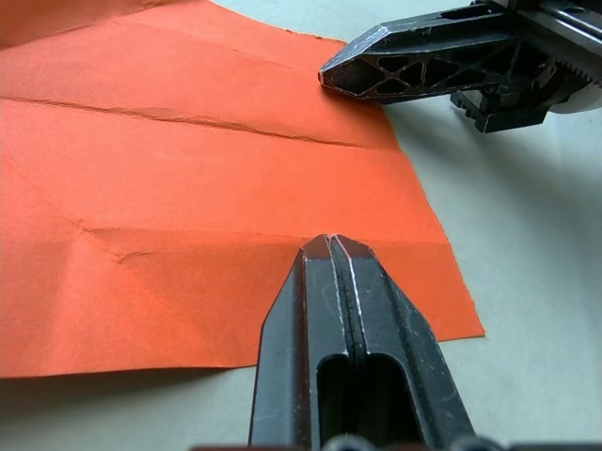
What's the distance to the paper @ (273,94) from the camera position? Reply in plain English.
That's 5.4 inches.

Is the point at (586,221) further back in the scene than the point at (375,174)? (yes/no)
yes

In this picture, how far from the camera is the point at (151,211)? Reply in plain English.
That's 3.6 inches.

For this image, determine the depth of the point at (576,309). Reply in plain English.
5.0 inches.

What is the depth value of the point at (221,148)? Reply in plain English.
Approximately 4.6 inches.

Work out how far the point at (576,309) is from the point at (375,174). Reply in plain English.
approx 3.3 inches

